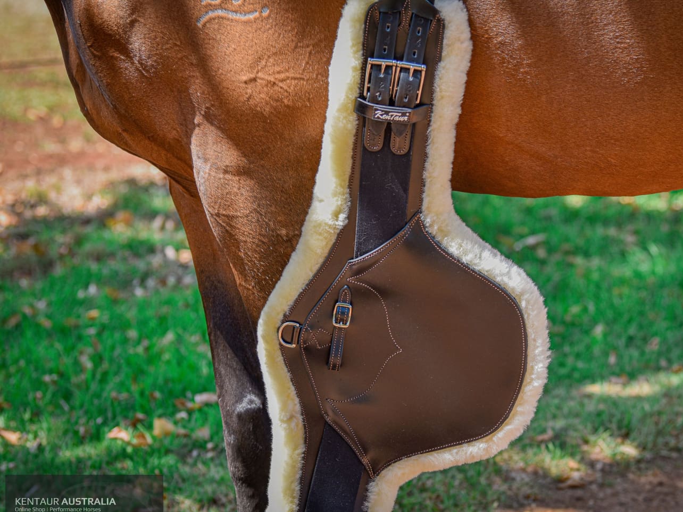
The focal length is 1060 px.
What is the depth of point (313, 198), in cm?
120.5
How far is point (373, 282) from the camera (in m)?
1.210
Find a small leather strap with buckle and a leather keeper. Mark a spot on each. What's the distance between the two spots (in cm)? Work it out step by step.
Small leather strap with buckle: at (340, 327), depth ~ 122.6 cm
Leather keeper: at (392, 112), depth ~ 116.6 cm
Gap across the image ~ 24.7 cm
Depth gap = 122.6 - 116.6 = 6.0 cm
Total distance = sqrt(gap across the image**2 + depth gap**2) = sqrt(24.7**2 + 6.0**2) = 25.4 cm
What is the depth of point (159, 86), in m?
1.253
